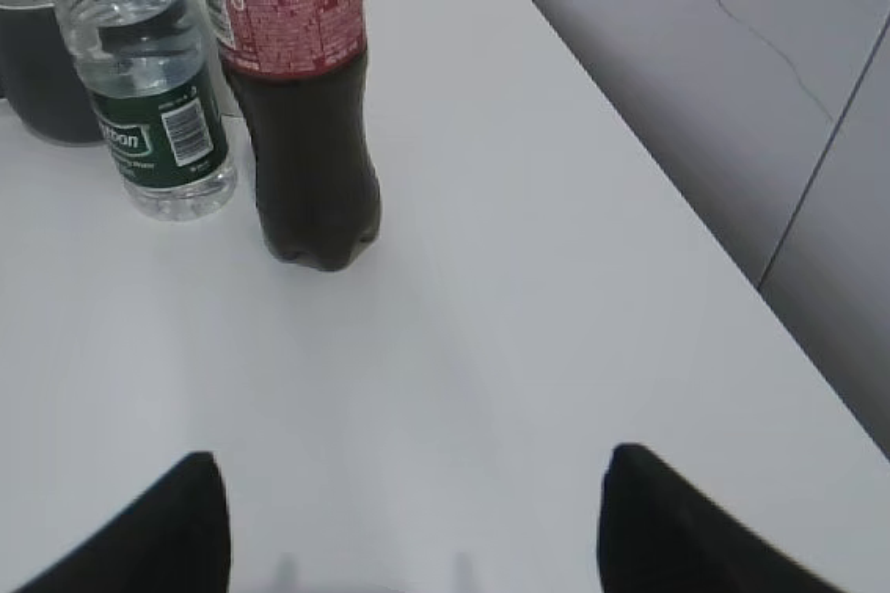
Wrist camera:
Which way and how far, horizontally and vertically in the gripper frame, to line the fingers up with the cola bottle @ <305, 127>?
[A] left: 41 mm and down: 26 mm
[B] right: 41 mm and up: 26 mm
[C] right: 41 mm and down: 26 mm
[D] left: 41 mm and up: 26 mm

[D] left: 41 mm and up: 26 mm

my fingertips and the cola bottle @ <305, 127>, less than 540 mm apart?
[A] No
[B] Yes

[B] Yes

